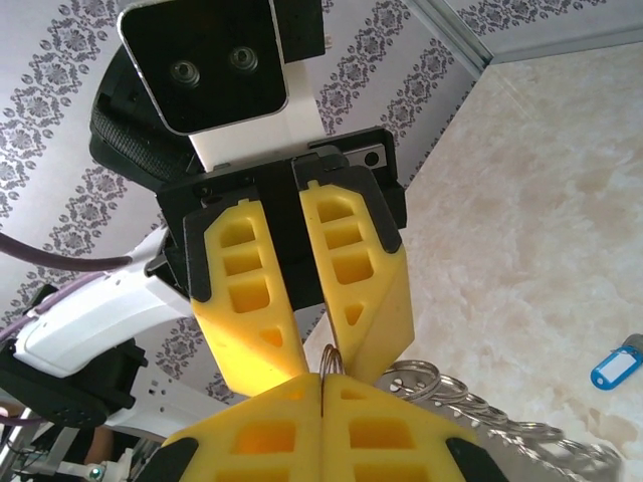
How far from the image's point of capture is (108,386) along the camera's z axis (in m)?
0.40

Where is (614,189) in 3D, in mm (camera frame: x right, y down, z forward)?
(331, -63, 442)

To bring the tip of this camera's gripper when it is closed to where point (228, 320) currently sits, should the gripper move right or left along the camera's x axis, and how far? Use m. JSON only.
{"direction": "left", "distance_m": 0.025}

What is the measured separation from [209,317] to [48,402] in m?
0.38

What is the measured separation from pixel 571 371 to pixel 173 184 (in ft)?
1.37

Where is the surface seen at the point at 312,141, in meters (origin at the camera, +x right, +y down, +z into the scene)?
(-0.004, -0.043, 0.164)

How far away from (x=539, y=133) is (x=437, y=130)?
11.83 inches

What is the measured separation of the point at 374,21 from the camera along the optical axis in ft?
2.44

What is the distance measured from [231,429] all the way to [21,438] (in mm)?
1038

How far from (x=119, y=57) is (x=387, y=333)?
0.19 metres

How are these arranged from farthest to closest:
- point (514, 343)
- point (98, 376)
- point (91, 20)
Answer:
1. point (91, 20)
2. point (514, 343)
3. point (98, 376)

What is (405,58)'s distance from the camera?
0.79 m

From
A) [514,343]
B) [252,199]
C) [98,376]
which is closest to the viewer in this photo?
[252,199]

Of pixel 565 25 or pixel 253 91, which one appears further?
pixel 565 25

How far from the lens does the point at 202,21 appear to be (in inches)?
4.36

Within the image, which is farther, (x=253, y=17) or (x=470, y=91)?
(x=470, y=91)

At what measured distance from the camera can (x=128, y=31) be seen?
4.20 inches

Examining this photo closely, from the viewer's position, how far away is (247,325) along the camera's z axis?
0.10 meters

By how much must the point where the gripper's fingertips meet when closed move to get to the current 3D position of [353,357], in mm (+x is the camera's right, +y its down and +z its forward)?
(7, -8, 2)

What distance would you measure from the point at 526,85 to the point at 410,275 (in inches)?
14.49

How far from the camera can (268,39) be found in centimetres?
11.9

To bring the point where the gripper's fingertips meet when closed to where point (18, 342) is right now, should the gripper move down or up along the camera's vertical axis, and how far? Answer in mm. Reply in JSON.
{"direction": "down", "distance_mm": 52}

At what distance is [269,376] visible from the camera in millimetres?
101

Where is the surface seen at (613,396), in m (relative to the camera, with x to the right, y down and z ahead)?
(0.263, 0.136, 0.352)

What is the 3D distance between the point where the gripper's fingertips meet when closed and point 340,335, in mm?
14

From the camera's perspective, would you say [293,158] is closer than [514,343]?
Yes

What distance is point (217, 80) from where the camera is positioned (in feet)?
0.41
